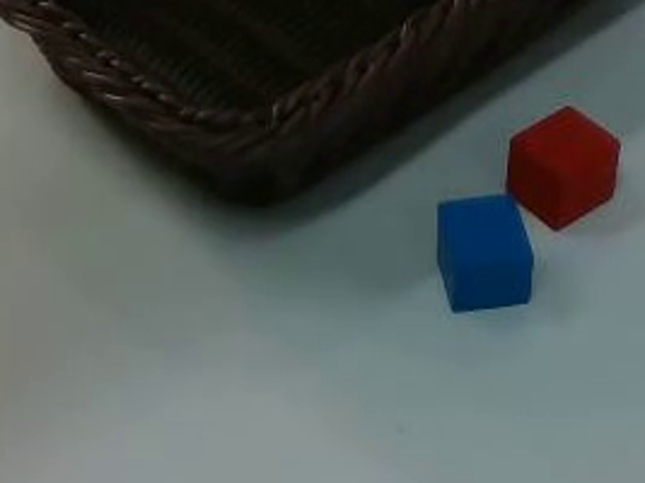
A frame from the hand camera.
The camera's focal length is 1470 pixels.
The z-distance from the camera to point column 479, row 97 is 0.605 meters.
Of point column 76, row 68 and point column 192, row 15, the more remote from the camera is point column 192, row 15.
The basket at column 150, row 85 sits 0.510 meters from the camera.
The distance from the camera to point column 146, row 259 comes out to 0.544 meters.
Going straight from point column 146, row 259 to the basket at column 150, row 85 covers 0.069 meters.
In camera coordinates, point column 49, row 49 has a depth of 0.535 meters.
